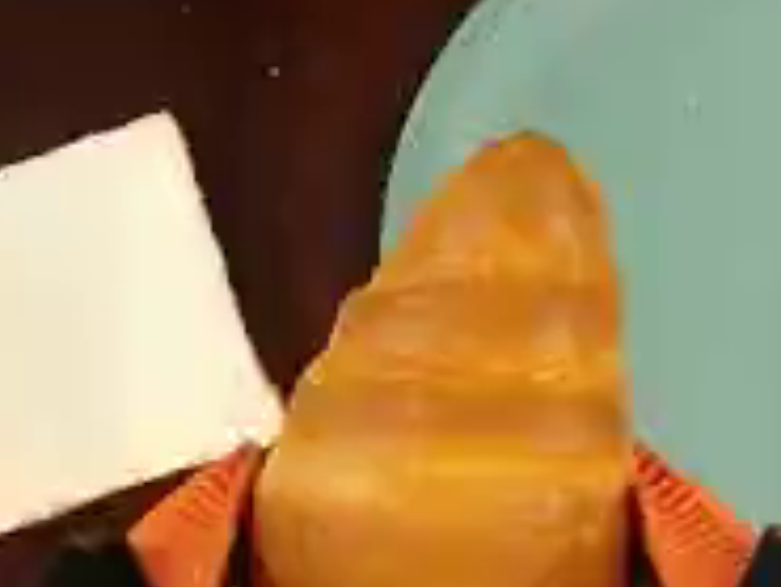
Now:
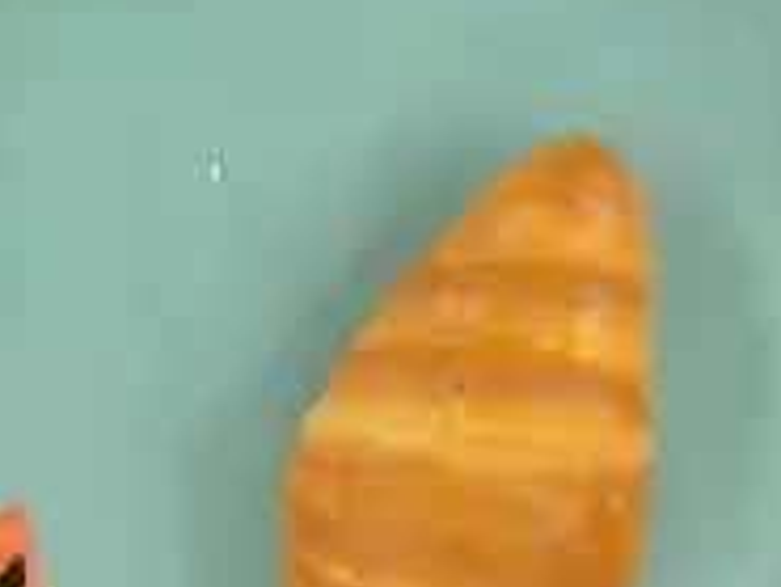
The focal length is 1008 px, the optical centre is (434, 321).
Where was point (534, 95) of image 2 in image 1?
out of view
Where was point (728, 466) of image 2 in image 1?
out of view
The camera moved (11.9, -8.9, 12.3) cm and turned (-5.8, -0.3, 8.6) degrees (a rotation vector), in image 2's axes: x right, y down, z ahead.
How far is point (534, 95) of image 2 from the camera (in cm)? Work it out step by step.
Same point in image 1: out of view, so can't triangulate
Estimated depth ~ 20.4 cm
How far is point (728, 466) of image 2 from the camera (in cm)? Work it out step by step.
Same point in image 1: out of view, so can't triangulate
Estimated depth ~ 21.1 cm
